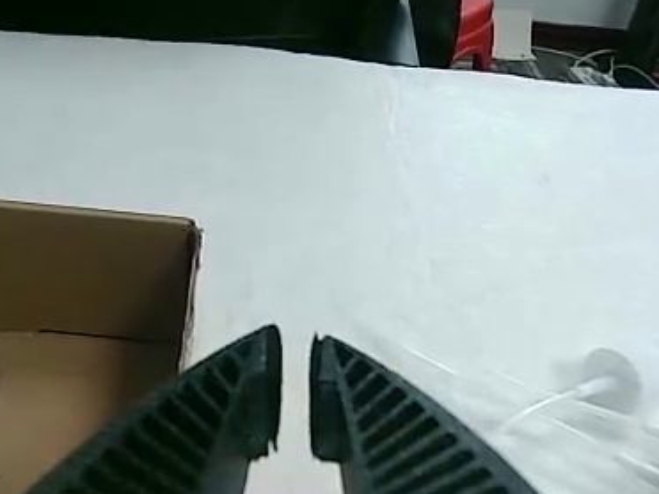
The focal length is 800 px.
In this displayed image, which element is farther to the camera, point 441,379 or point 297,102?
point 297,102

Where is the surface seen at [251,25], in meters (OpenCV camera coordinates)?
(-0.056, -0.159, 0.577)

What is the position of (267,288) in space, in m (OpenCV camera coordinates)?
(-0.027, 0.018, 0.343)

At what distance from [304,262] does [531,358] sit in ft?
0.34

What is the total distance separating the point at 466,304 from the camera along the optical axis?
0.34 m

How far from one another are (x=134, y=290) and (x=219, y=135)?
15.8 centimetres

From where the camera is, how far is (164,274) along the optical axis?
0.28 m

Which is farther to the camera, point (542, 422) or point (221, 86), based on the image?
point (221, 86)

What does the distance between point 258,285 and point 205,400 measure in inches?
8.92

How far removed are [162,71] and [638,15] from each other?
155.3cm

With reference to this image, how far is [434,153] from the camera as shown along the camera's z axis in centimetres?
43.2

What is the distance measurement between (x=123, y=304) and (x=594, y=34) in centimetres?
175.4

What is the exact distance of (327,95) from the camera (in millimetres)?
470

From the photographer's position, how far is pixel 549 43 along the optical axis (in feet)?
6.06

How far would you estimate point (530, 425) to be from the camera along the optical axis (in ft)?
0.97

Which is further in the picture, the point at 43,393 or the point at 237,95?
the point at 237,95

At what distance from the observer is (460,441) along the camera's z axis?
0.349ft

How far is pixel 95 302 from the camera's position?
0.976 feet

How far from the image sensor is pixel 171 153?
1.362 feet

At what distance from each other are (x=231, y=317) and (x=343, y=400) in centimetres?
21.3

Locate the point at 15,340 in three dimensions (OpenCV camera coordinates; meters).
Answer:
(-0.120, 0.036, 0.308)
